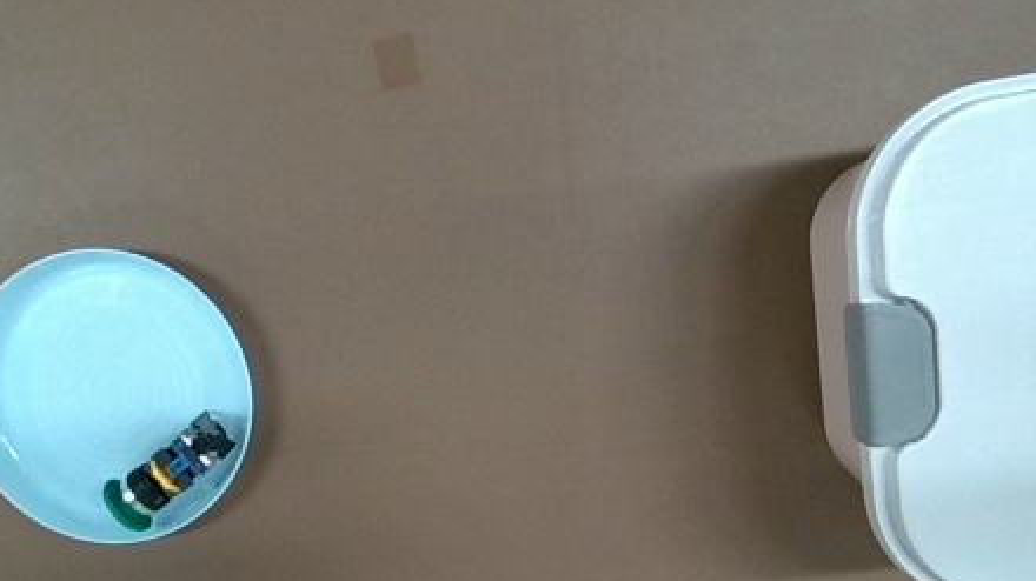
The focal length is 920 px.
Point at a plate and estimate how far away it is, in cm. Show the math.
Pixel: (95, 354)
Endpoints: (105, 250), (105, 542)
Span in the image = 542 - 250 = 292 px
True span ≈ 18.3 cm
Distance from the camera = focal length * true span / span in the image = 920 * 18.3 / 292 = 57.7 cm
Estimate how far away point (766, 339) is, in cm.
55.4
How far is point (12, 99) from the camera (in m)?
0.554
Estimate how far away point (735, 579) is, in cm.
57.8
